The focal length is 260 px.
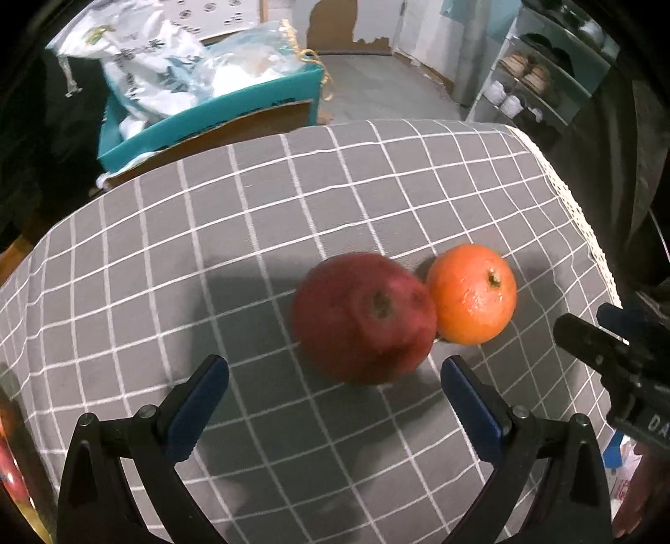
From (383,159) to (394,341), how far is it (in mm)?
157

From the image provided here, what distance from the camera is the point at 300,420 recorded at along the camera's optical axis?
0.136m

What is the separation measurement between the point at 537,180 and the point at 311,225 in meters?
0.270

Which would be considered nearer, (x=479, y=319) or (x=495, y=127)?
(x=479, y=319)

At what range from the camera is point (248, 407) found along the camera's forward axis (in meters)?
0.134

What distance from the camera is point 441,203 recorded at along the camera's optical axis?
199mm

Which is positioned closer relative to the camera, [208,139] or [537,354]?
[537,354]

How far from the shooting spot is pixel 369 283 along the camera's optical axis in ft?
0.359

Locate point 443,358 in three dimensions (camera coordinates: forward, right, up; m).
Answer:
(0.158, 0.075, -0.052)

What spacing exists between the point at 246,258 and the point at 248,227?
0.023 m

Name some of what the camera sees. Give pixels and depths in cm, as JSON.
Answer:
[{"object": "red apple", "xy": [363, 317], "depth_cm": 10.5}, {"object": "orange", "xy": [472, 293], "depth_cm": 12.3}, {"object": "teal box", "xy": [209, 112], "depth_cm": 25.9}, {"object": "grey checked tablecloth", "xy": [209, 250], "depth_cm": 16.1}]

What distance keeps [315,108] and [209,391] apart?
429mm

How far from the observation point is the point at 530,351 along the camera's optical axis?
6.36 inches

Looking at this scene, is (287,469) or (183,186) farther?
(183,186)

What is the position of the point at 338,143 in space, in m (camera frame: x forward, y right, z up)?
(0.186, 0.004, 0.113)

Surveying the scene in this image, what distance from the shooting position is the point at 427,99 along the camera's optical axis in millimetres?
953

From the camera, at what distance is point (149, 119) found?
26.9 centimetres

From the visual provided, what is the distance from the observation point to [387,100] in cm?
88.8
